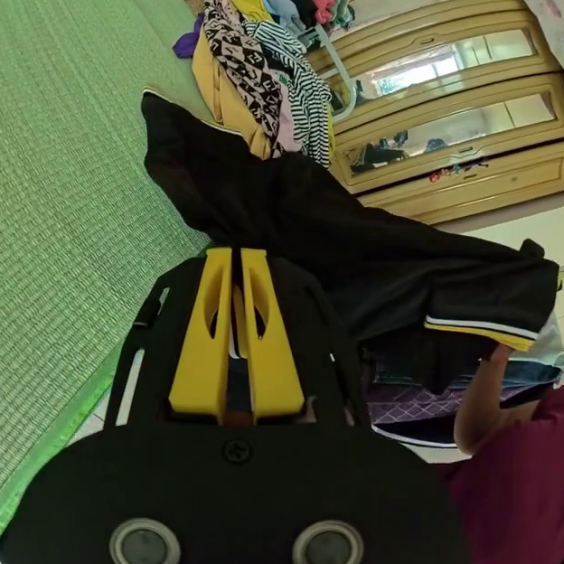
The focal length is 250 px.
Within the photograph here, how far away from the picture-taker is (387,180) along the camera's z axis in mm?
1296

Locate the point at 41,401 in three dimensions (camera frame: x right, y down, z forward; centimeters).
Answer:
(-19.1, 10.7, 13.3)

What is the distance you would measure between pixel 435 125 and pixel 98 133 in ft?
4.864

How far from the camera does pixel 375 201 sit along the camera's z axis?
1377 mm

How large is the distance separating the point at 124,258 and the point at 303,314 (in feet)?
0.714

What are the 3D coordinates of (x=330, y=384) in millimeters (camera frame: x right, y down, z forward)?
(15, 30, 71)

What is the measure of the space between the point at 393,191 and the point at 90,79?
57.07 inches

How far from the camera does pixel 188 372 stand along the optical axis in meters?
0.067

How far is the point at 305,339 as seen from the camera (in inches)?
3.25

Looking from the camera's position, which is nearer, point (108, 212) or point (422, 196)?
point (108, 212)

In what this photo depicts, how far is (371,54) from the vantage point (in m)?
0.901

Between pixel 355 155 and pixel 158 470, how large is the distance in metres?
1.538

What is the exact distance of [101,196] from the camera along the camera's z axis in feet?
0.678

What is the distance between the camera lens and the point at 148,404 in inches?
2.28

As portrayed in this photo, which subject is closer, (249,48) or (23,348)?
(23,348)

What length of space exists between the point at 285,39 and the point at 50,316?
0.683 m

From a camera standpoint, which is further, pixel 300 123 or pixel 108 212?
pixel 300 123

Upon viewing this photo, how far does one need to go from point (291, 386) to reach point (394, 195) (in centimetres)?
150.8

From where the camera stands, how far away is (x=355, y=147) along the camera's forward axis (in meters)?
1.272

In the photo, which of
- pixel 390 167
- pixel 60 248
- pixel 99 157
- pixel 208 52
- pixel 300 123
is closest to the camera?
pixel 60 248

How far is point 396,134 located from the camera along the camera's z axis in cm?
115.7

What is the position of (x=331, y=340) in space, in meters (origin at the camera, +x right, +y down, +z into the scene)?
(0.017, 0.019, 0.084)

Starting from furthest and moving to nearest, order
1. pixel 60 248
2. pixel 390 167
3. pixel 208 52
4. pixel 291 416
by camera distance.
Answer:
pixel 390 167 → pixel 208 52 → pixel 60 248 → pixel 291 416
